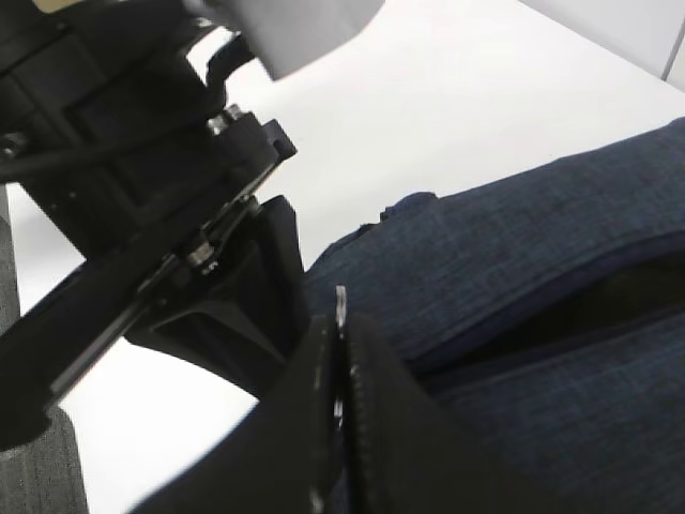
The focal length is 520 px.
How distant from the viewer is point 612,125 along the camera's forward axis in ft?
1.66

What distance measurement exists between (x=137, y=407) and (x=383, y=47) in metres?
0.50

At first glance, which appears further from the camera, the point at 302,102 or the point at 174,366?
the point at 302,102

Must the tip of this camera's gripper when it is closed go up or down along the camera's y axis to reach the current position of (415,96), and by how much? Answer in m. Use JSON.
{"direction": "up", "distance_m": 0.181}

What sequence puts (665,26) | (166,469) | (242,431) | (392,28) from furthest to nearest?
(392,28) > (665,26) > (166,469) > (242,431)

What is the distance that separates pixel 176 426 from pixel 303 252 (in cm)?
16.8

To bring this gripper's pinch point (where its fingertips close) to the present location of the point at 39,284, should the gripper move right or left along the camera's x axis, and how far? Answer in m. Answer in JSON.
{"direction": "left", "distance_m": 0.269}

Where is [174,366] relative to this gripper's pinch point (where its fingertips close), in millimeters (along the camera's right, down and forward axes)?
(-125, 71, 272)

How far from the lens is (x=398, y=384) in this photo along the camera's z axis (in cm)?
8.6

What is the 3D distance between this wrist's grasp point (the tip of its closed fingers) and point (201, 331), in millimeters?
76

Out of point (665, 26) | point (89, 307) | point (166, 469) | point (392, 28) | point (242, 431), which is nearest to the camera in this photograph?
point (242, 431)

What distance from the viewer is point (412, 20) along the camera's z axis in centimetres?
69.5

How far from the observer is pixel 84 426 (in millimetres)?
370

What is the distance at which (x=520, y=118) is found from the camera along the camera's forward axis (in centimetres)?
53.3

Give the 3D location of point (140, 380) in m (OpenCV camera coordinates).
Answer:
(-0.150, 0.105, 0.389)

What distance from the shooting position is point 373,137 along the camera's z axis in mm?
546

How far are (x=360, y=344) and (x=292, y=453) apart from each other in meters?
0.03

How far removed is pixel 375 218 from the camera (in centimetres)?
47.0

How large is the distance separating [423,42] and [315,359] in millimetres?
630

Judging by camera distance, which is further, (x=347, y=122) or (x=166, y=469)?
(x=347, y=122)

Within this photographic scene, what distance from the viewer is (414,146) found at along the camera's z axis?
20.79 inches

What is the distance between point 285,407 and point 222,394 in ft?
1.03

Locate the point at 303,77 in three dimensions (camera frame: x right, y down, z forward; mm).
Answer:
(-50, -194, 640)

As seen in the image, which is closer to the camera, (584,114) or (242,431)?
(242,431)

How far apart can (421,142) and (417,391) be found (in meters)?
0.47

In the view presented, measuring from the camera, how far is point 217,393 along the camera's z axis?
0.37 meters

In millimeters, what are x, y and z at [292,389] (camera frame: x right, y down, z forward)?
(-8, 24, 85)
